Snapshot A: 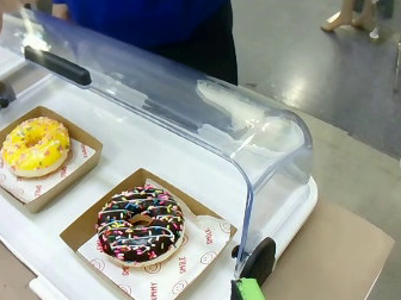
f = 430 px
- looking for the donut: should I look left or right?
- Left
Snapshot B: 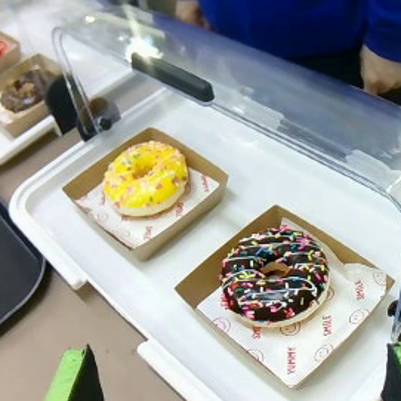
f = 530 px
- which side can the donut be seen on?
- Right
